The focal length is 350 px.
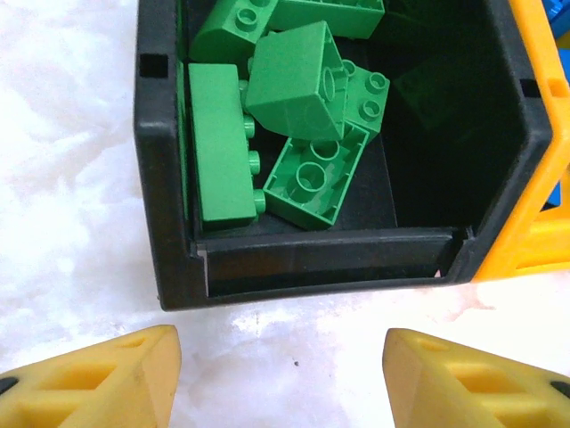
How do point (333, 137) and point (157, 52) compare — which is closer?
point (157, 52)

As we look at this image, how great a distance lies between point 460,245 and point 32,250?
164mm

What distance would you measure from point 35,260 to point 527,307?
0.232 m

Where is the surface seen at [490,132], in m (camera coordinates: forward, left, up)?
(0.118, -0.072, 0.029)

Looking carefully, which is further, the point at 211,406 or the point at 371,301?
the point at 371,301

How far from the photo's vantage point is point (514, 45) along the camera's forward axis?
0.113 m

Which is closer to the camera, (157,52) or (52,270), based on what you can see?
(157,52)

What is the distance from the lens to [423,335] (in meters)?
0.085

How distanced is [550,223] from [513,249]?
0.90 inches

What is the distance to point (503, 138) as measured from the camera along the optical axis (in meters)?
0.112

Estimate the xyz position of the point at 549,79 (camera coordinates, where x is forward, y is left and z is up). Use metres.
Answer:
(0.111, -0.086, 0.044)

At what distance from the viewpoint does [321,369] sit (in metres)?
0.150

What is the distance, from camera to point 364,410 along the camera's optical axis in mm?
149

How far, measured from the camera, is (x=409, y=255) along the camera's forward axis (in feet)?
0.422

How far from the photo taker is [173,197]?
0.090 meters

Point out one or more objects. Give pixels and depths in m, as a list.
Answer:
- black bin (321,259): 0.120 m

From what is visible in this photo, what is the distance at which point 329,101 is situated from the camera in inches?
5.27

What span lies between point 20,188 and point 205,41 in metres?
0.100
